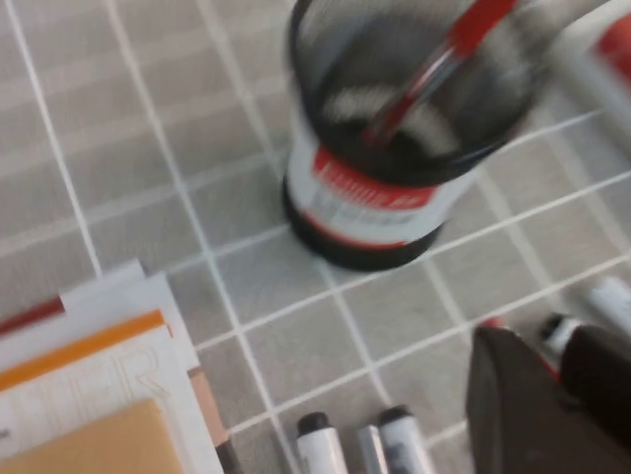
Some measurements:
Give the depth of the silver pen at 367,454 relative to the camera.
It's 25.6 cm away.
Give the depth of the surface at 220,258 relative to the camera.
It's 28.9 cm away.
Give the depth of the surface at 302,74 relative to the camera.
It's 21.2 cm away.
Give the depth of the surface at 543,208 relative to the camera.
It's 31.3 cm away.
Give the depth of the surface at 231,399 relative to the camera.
It's 26.5 cm away.
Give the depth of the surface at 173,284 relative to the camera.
It's 28.2 cm away.
